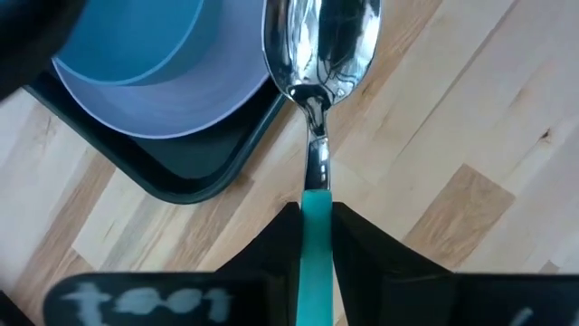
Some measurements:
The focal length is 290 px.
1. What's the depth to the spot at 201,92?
roughly 27.4 cm
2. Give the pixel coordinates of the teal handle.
317,204
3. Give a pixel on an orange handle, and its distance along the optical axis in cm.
I don't see an orange handle.
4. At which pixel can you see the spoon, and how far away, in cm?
322,54, 9.7 cm
